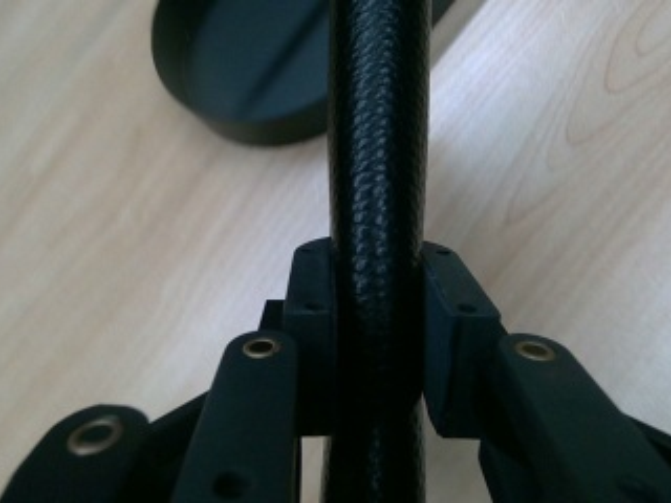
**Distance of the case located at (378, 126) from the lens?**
approx. 9.2cm

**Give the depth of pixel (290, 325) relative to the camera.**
approx. 7.8cm

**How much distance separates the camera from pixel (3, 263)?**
approx. 30.2cm

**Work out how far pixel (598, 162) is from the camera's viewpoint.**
approx. 20.4cm

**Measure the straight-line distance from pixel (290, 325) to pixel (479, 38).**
approx. 21.6cm

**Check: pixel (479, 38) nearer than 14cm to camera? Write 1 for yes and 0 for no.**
0

